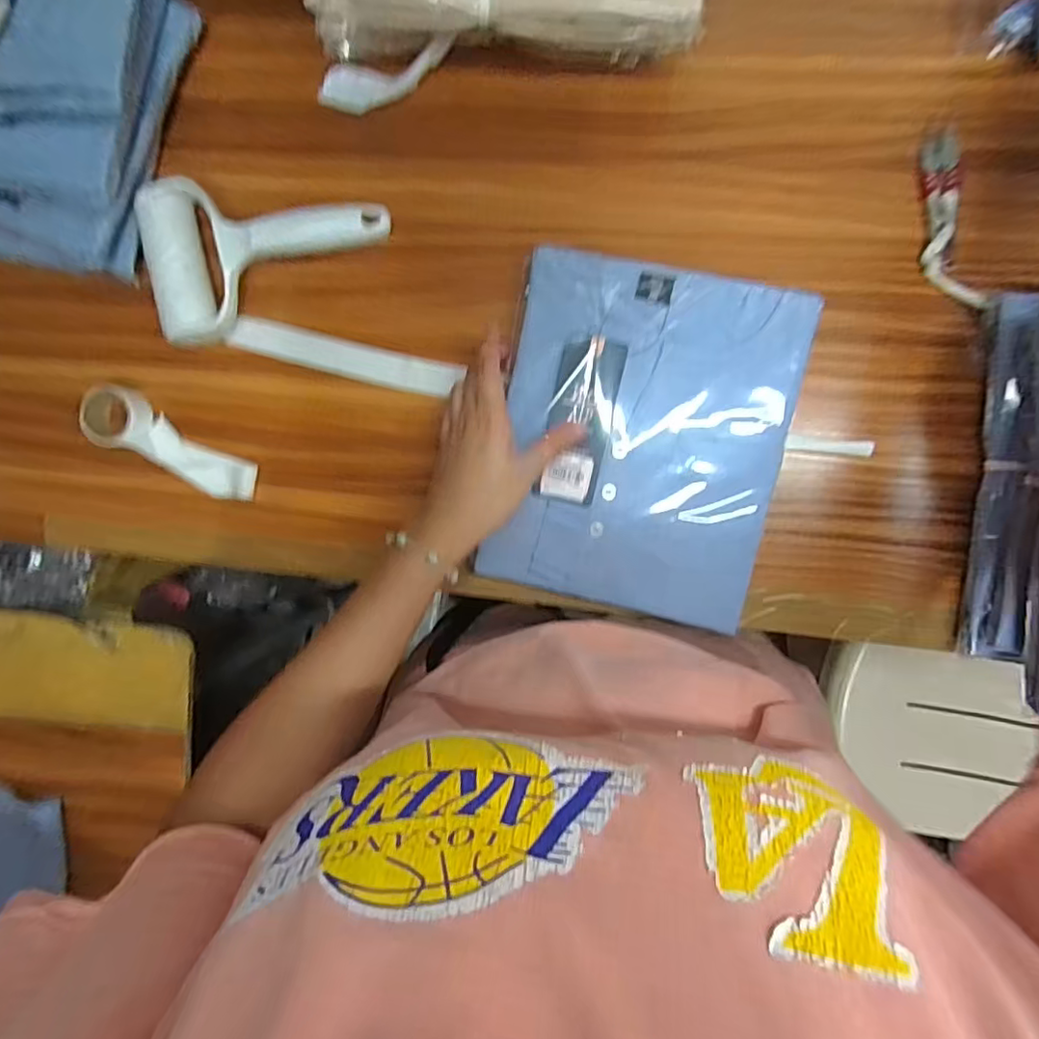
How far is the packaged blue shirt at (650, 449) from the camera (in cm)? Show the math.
Opposite edges: (679, 270), (602, 604)
Physical size ≈ 25.2 cm
Size in pixels = √((679 - 602)² + (604 - 270)²) = 343 px
Focal length ≈ 590 px
Distance from the camera = focal length × physical size / size in pixels = 590 × 25.2 / 343 = 43.3 cm
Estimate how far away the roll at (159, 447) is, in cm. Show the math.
Opposite edges: (80, 403), (256, 482)
Physical size ≈ 15.8 cm
Size in pixels = √((256 - 80)² + (482 - 403)²) = 193 px
Distance from the camera = focal length × physical size / size in pixels = 590 × 15.8 / 193 = 48.3 cm
